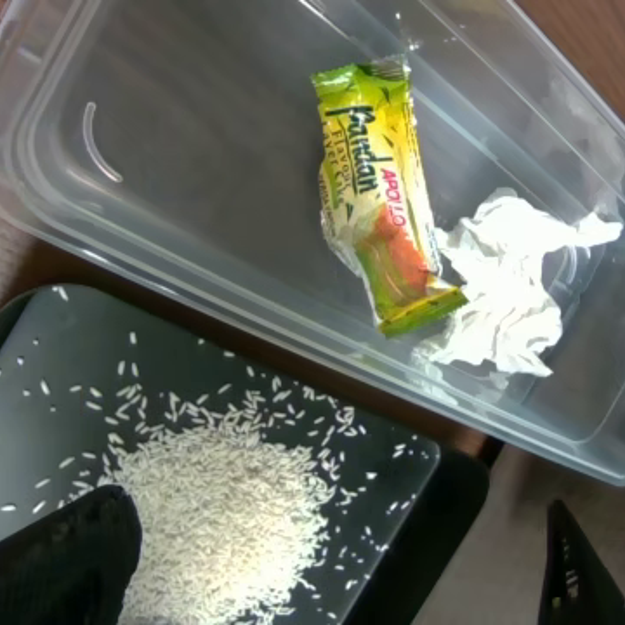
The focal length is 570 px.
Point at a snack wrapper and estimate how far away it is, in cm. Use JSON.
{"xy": [379, 236], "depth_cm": 27.4}
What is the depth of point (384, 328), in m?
0.282
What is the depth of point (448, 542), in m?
0.359
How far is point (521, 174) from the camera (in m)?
0.323
